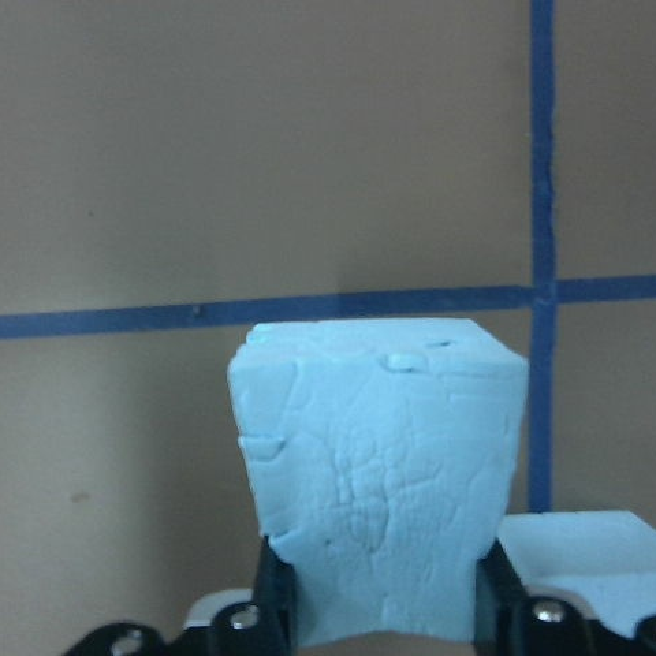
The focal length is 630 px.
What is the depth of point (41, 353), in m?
0.254
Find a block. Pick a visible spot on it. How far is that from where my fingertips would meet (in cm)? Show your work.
Where the fingertips would meet: pixel (376, 557), depth ≈ 16.0 cm
Block: pixel (376, 422), depth ≈ 13.1 cm
Forward = object depth - fingertip depth = 13.1 - 16.0 = -2.9 cm
Right of the fingertips ≈ -0.2 cm
Down from the fingertips ≈ -3.8 cm
Total distance = √(forward² + right² + down²) = √((-2.9)² + (-0.2)² + (-3.8)²) = 4.8 cm
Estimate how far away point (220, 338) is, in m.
0.255
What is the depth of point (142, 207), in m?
0.251
